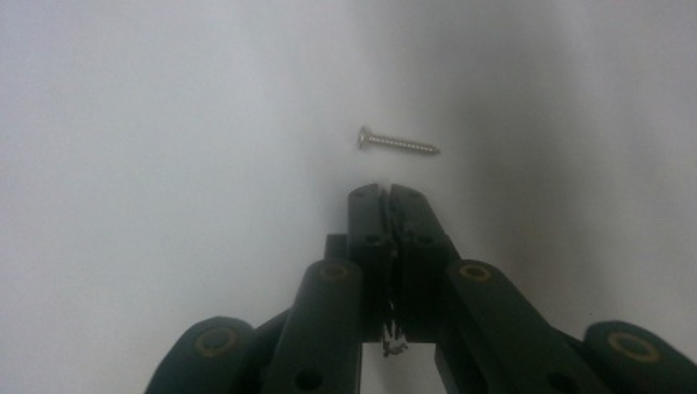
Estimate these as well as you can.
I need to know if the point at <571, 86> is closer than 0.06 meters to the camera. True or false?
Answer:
False
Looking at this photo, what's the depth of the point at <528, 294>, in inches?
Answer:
~4.5 inches
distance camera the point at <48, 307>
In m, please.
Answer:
~0.112 meters
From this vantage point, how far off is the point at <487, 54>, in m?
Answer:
~0.106 meters
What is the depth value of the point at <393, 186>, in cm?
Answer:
~10.9 centimeters
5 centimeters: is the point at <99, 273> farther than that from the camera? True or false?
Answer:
True
